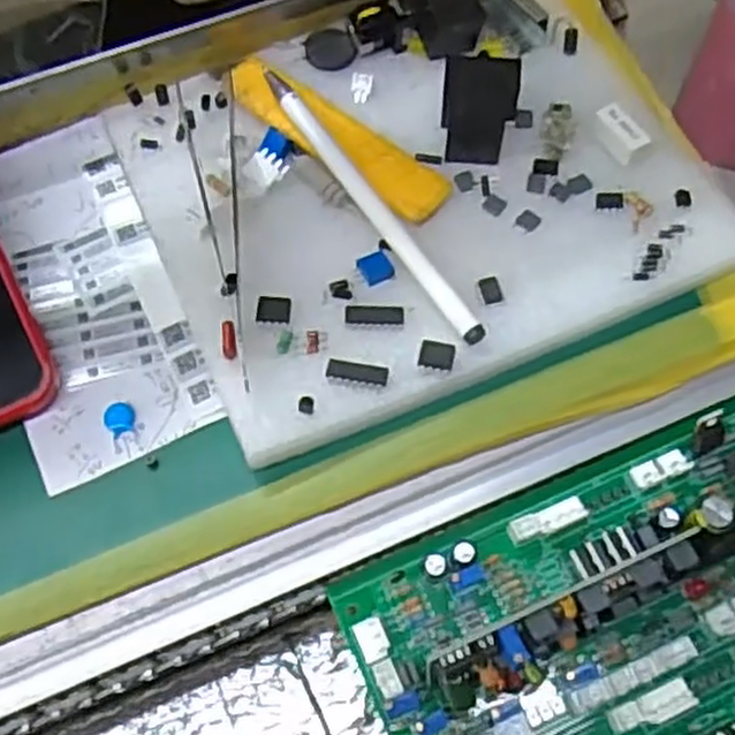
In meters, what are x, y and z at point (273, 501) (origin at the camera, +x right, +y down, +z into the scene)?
(-0.029, 0.041, 0.266)

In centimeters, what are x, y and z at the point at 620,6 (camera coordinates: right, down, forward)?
(14.8, -21.1, 50.7)

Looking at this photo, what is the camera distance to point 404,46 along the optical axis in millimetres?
335

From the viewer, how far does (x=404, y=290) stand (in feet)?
0.943

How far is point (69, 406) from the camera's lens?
0.283 m

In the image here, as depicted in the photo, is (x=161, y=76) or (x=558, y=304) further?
(x=161, y=76)

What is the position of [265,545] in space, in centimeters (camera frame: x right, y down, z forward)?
(-3.1, 5.4, 26.1)

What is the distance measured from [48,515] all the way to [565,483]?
0.164 m

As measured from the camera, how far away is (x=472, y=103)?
30.6cm

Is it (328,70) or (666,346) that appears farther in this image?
(328,70)

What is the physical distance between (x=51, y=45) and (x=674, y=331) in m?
0.296

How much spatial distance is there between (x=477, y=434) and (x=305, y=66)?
0.161 meters

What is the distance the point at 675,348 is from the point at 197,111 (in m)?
0.191

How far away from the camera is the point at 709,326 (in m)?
0.290

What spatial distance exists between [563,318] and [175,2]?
260 millimetres

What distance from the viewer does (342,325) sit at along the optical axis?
28.2 centimetres

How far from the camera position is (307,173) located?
307 millimetres

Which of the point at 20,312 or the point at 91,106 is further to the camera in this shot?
the point at 91,106

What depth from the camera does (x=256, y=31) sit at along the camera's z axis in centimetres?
33.6

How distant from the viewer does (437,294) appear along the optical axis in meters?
0.279

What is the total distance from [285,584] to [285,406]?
0.181 feet
